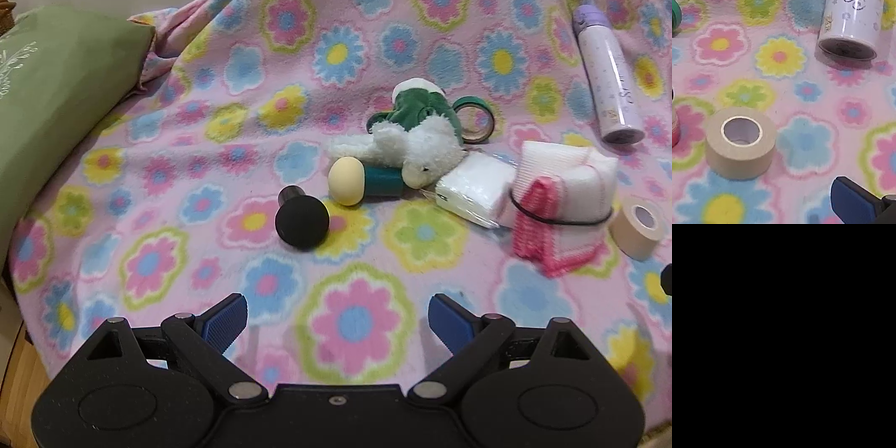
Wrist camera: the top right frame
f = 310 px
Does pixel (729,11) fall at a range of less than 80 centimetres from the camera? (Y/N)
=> Y.
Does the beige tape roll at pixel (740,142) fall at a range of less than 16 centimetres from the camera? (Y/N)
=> N.
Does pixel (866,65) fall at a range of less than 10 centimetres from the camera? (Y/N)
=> N.
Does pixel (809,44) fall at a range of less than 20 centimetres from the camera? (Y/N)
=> N.
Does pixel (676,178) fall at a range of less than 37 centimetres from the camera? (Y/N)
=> Y.
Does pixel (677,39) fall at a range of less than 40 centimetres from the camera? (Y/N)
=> Y.
